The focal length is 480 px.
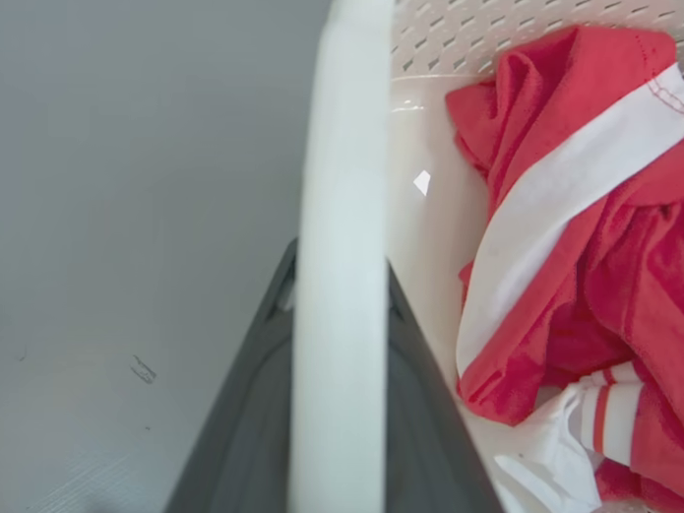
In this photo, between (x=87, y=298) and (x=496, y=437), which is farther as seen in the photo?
(x=87, y=298)

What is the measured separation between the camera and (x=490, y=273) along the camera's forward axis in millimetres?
165

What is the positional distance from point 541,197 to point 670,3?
7.9 cm

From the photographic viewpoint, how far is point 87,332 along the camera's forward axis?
291 mm

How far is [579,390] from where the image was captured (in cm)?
17.1

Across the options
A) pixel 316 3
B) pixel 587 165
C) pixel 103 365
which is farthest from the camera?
pixel 316 3

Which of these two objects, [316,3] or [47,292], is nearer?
[47,292]

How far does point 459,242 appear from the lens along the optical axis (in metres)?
0.19

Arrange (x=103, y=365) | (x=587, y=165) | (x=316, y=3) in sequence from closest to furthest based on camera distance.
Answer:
(x=587, y=165)
(x=103, y=365)
(x=316, y=3)

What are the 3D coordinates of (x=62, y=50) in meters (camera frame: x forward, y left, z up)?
(0.329, 0.205, 0.151)

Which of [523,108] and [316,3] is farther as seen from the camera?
[316,3]

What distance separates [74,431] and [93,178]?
0.549ft

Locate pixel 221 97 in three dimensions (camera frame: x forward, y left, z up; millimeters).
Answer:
(363, 93, 123)

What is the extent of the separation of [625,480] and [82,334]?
0.29 meters

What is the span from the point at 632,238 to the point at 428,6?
0.10 m

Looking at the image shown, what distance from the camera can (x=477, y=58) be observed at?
0.575 feet

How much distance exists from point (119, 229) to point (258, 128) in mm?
128

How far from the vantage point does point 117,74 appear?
1.117 ft

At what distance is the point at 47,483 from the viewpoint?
269mm

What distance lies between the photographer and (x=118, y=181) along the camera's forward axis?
1.092 feet

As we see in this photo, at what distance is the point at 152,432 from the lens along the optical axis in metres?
0.28

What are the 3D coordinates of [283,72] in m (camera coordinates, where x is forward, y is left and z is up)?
(0.378, 0.047, 0.149)

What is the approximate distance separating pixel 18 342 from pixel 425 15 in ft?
0.94
